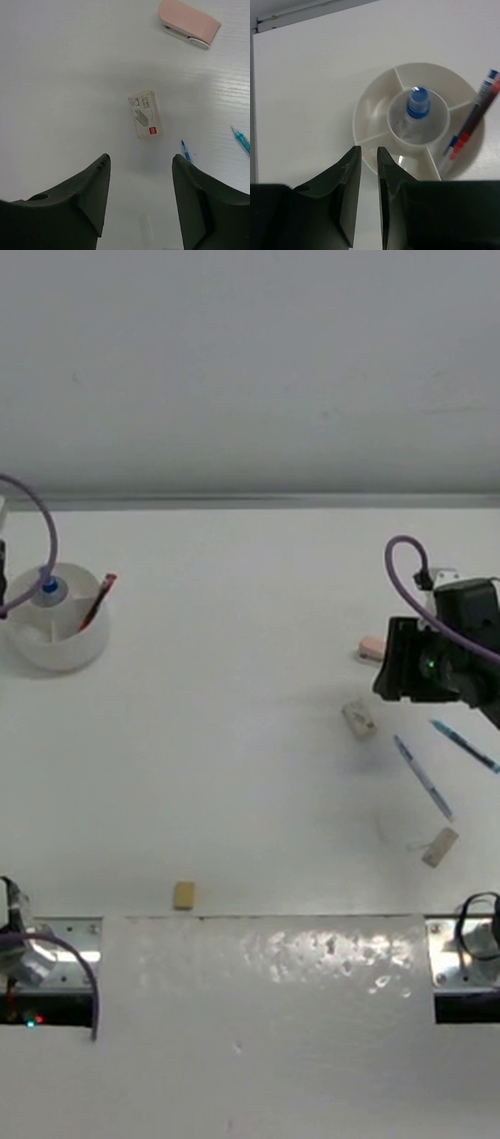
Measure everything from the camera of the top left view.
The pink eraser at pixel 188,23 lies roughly 14.3cm from the fingertips.
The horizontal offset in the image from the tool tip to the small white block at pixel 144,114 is 0.4cm right.
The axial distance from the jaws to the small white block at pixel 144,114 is 9.4cm.
